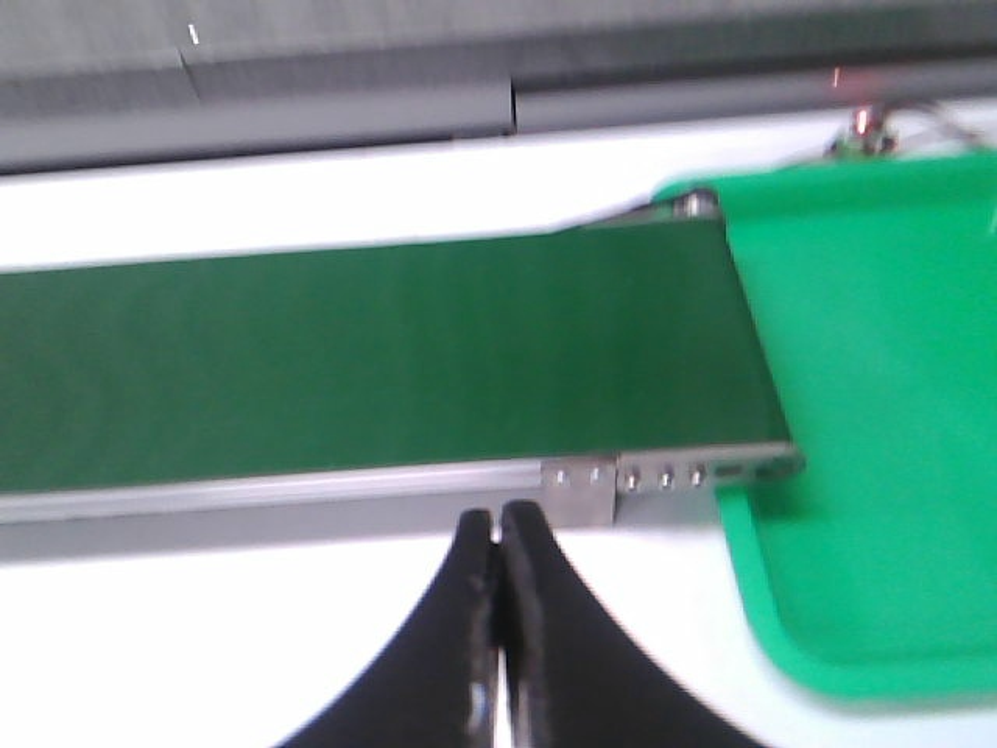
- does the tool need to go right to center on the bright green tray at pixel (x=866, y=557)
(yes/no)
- Yes.
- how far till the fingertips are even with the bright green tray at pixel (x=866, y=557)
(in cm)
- Something like 21.3cm.
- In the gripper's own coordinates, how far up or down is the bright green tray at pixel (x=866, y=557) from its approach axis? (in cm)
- Go 14.7cm down.
